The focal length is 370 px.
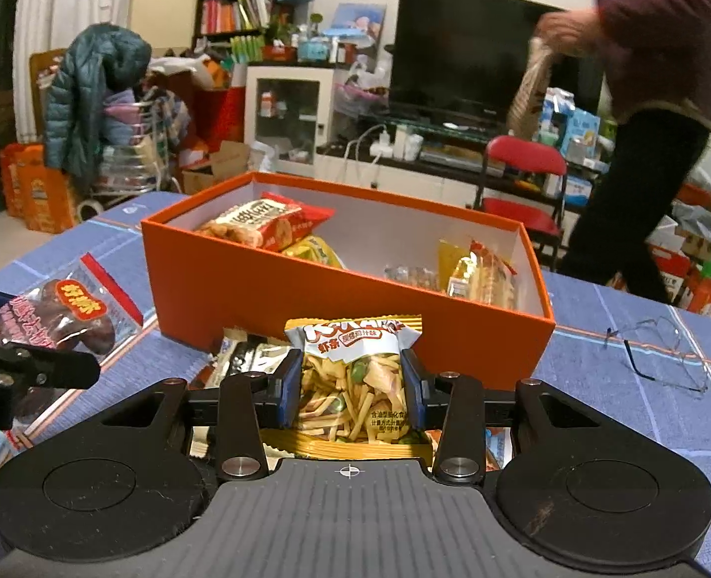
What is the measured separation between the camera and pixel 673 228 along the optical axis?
1.091 metres

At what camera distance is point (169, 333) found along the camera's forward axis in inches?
11.18

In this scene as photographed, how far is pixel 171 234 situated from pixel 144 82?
1.485 m

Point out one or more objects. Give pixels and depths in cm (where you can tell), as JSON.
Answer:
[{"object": "orange box", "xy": [337, 303], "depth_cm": 21.3}, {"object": "date bag", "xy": [65, 316], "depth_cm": 14.1}, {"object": "red chair", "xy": [521, 179], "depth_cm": 140.7}, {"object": "person", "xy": [646, 124]}]

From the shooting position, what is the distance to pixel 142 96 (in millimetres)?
1174

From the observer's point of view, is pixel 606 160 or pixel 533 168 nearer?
pixel 533 168

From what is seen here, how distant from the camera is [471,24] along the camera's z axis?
1.309 m

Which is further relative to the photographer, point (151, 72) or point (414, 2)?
point (414, 2)

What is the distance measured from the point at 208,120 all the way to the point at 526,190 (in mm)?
1493

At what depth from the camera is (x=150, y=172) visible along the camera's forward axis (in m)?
1.254

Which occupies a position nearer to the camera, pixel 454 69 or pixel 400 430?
pixel 400 430

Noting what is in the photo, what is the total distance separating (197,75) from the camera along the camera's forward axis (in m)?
1.336

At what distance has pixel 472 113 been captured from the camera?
5.005 feet

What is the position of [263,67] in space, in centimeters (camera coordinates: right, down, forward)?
(-44.5, -106.2, 151.9)

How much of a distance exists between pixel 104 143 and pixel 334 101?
1017mm

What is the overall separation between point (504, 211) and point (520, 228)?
3.051ft

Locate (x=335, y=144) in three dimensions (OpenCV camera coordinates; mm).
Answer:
(-87, -632, 1545)

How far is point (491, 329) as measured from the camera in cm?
19.3
